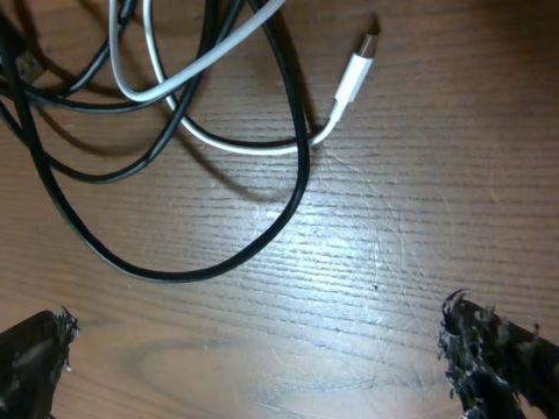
| the surface at (224,368) distance from the surface at (309,86) | 6.9 in |
| nearer the camera, the surface at (136,250) or the surface at (540,153) | the surface at (540,153) |
| d(the surface at (193,326), the surface at (540,153)) | 7.4 in |
